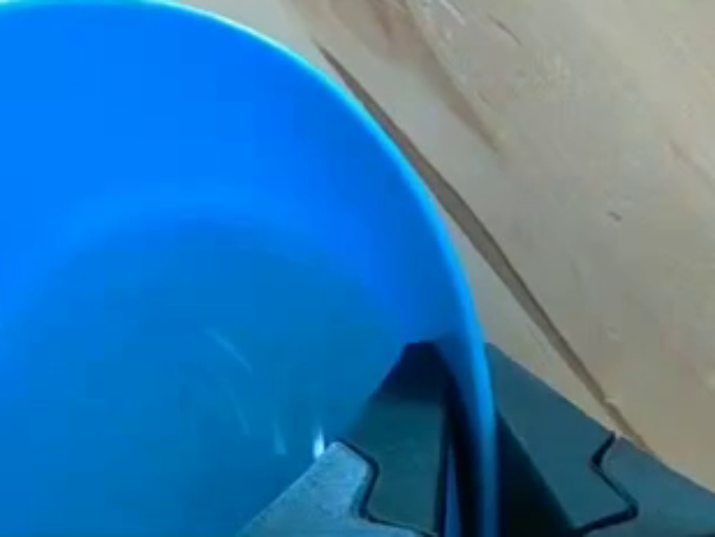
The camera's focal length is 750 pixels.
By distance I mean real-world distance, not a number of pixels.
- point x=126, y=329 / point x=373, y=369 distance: 47 mm
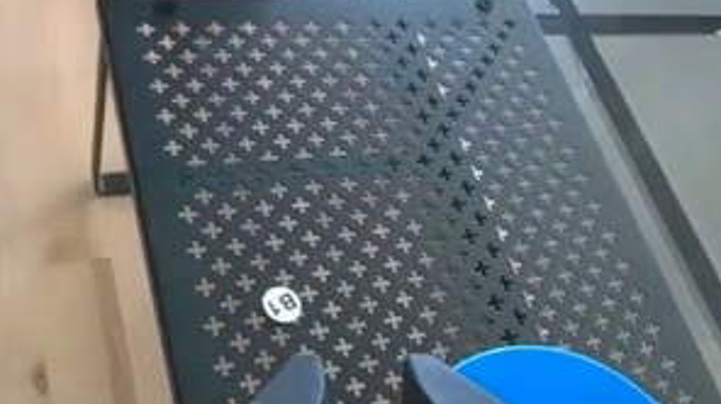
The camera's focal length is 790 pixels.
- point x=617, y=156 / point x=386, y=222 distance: 1821 mm
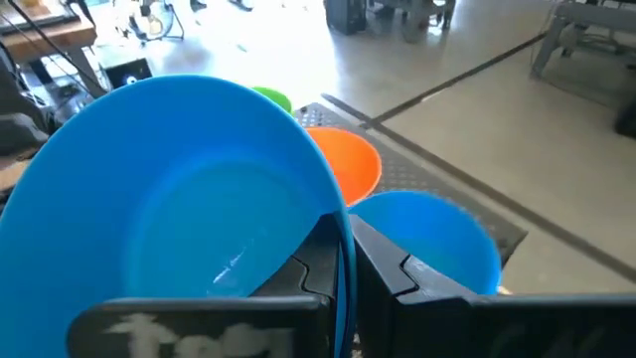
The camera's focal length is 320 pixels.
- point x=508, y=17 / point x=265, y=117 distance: 4795 mm
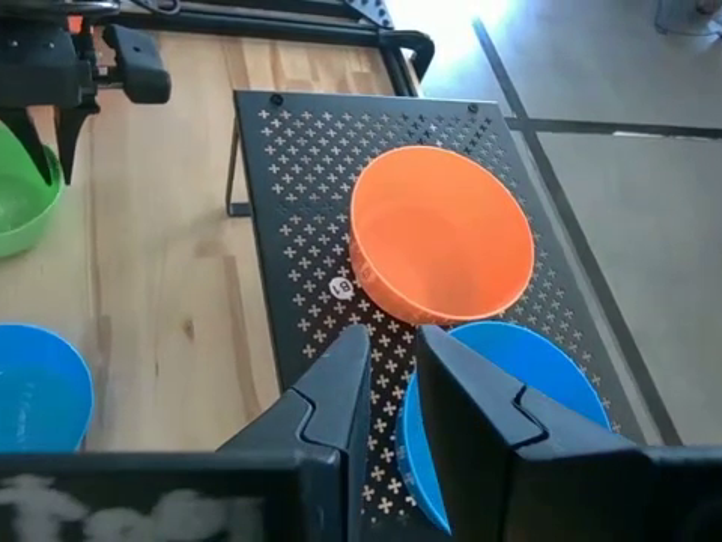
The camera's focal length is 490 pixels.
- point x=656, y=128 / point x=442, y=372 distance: 2964 mm
